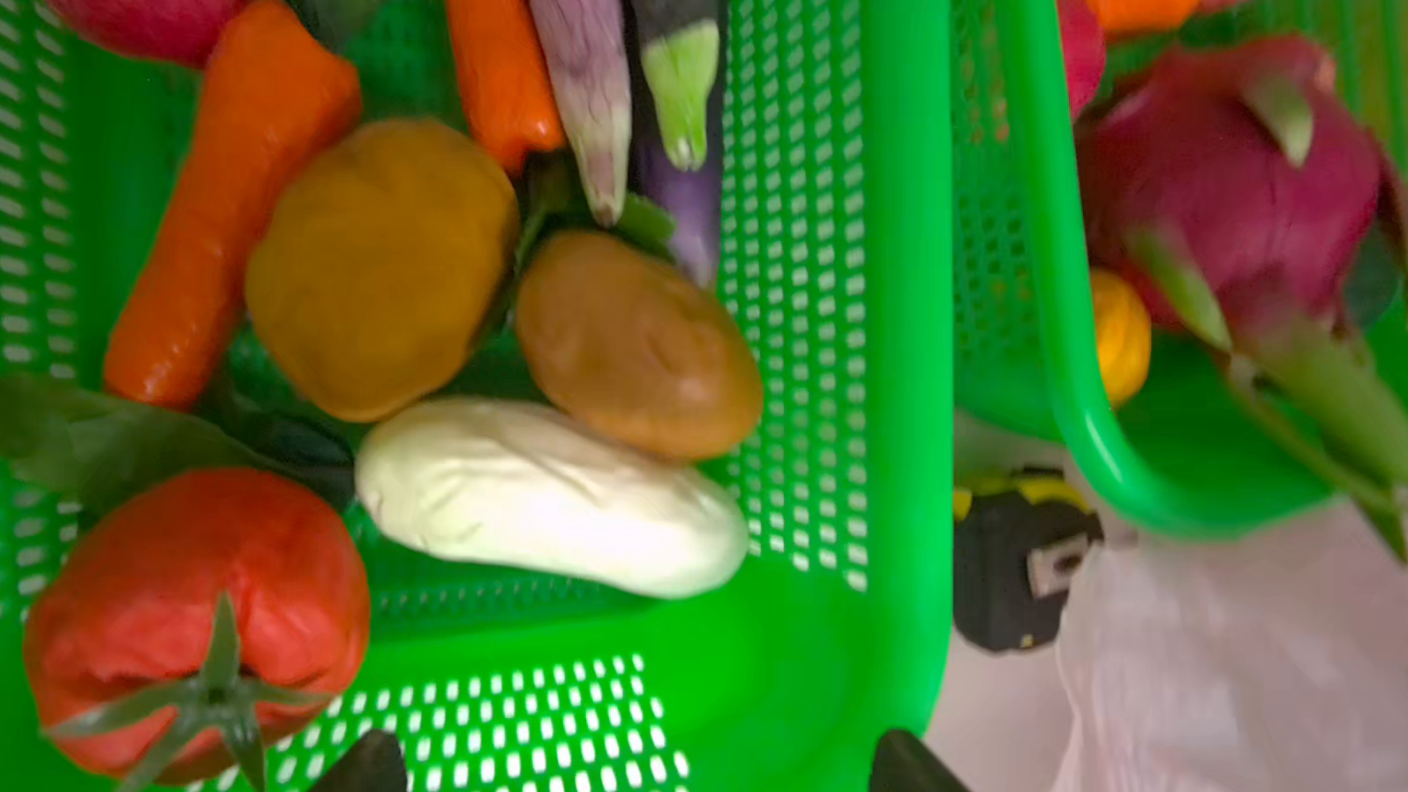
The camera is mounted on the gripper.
1. A box must be placed so both the brown potato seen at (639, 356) and the carrot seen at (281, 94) are to its right in the image. Which one should it sit just beside, the carrot or the brown potato?
the carrot
2. Tapping the brown potato on its right side as the camera sees it: will that move the brown potato away from the carrot?
no
3. Reading the photo row by row from the bottom, which of the carrot or the brown potato would you reach first?
the brown potato
